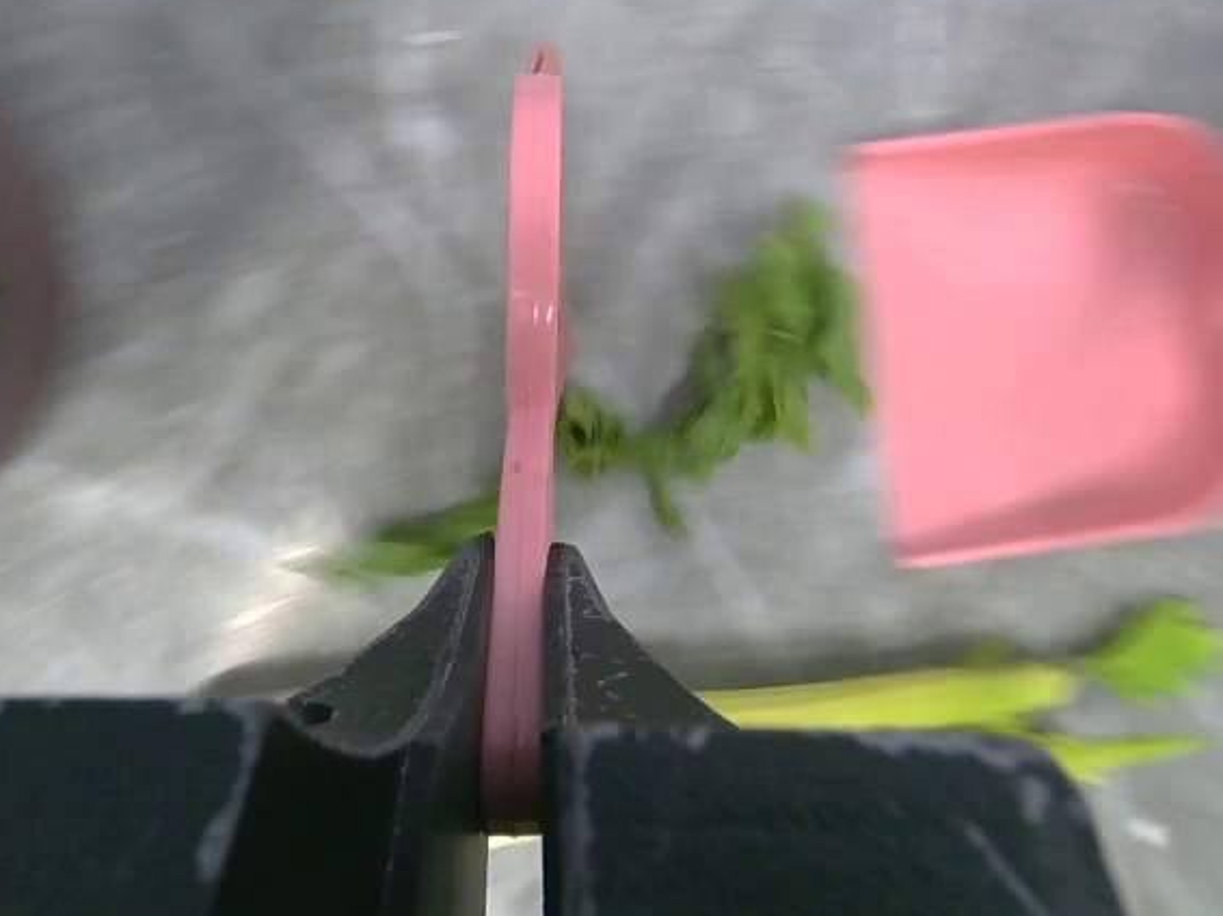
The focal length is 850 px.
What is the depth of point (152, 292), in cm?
25.6
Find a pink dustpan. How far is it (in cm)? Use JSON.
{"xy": [1064, 288], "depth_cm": 30.7}
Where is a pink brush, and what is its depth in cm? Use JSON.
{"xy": [539, 331], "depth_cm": 15.5}
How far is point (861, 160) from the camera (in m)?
0.295
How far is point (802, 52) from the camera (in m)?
0.291
